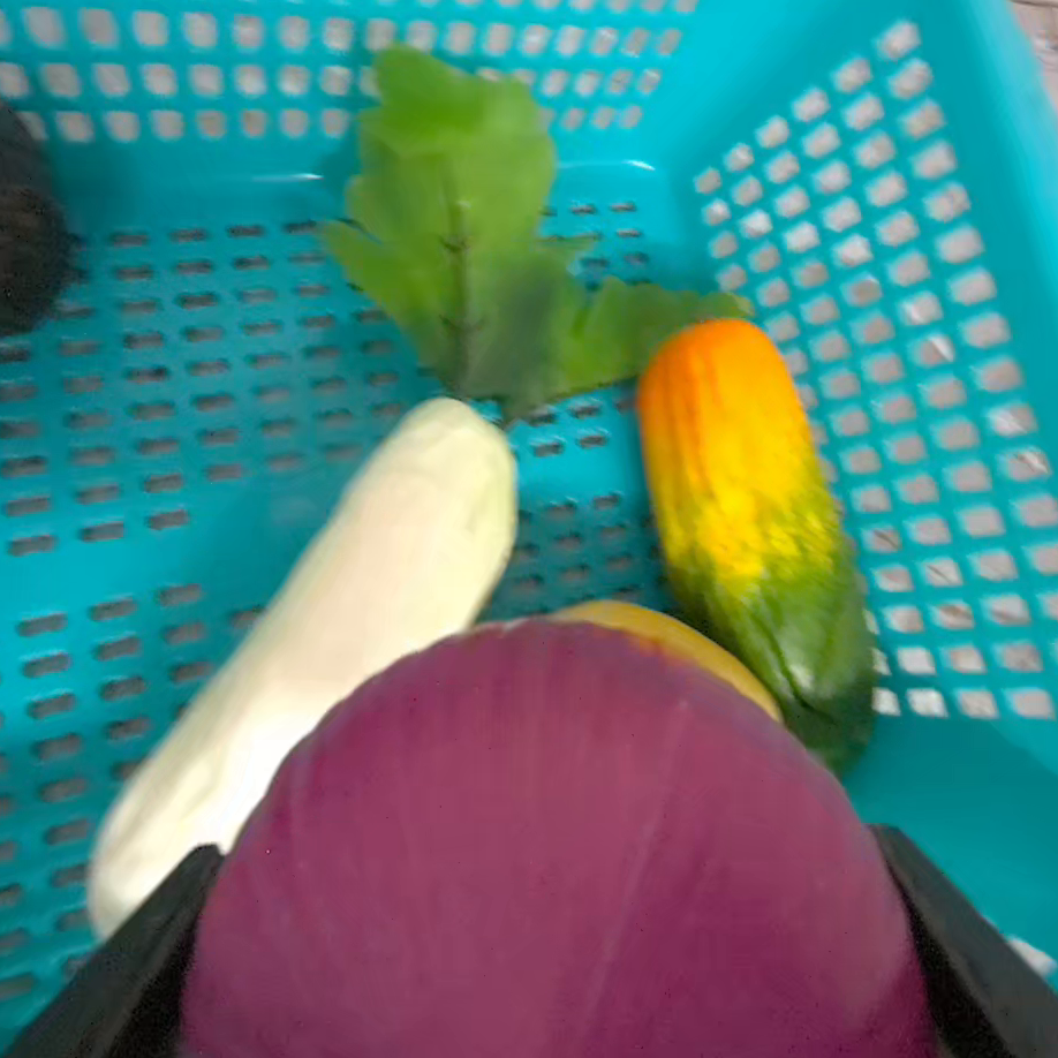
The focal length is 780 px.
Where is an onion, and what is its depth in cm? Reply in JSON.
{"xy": [551, 885], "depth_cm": 6.4}
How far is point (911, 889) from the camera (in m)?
0.081
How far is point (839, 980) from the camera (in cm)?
6.4
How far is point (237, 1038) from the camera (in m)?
0.063
